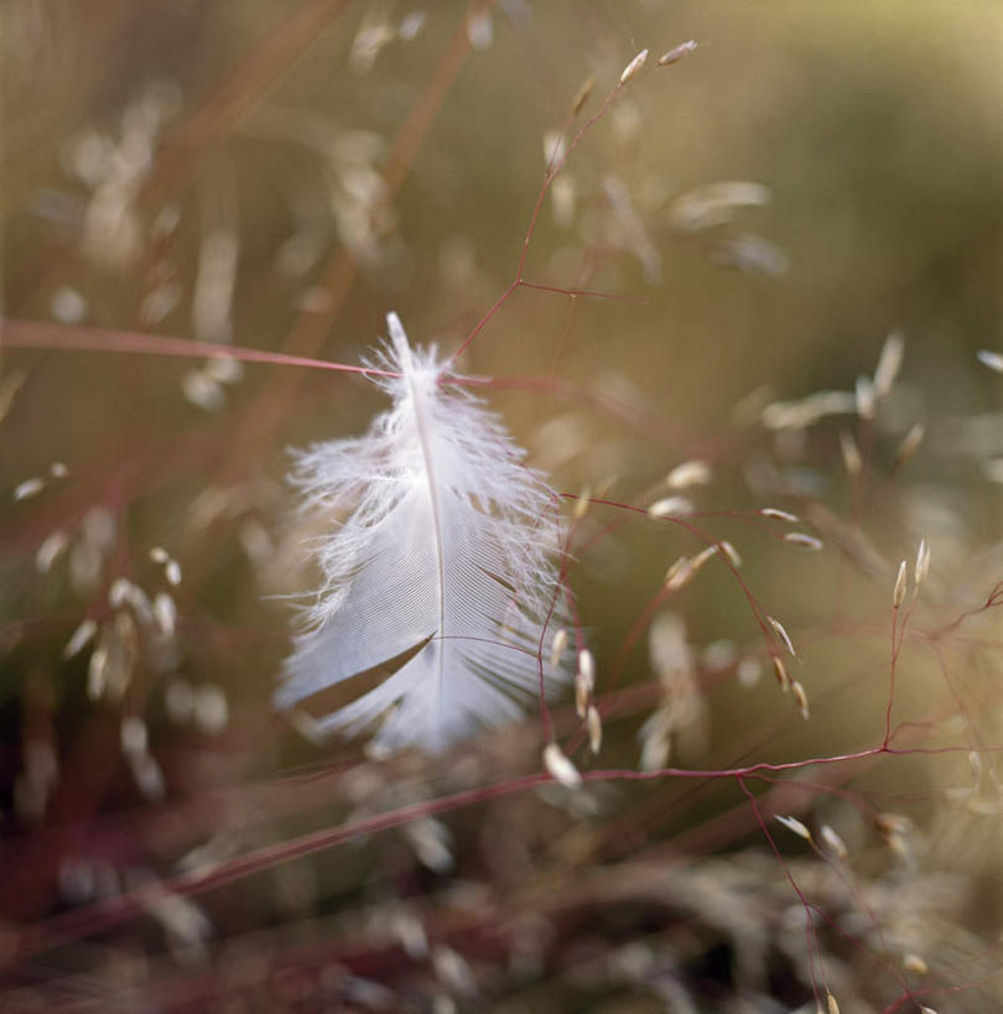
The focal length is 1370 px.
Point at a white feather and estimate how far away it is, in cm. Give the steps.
Pixel: (429, 566)
Endpoints: (399, 321), (429, 748)
Size in the image = √((429 − 399)² + (748 − 321)²) = 428 px
Physical size ≈ 3.6 cm
Depth = focal length × physical size ÷ size in the image = 1370 × 3.6 ÷ 428 = 11.5 cm
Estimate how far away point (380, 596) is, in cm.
11.4
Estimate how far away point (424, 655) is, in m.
0.12
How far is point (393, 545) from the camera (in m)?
0.11
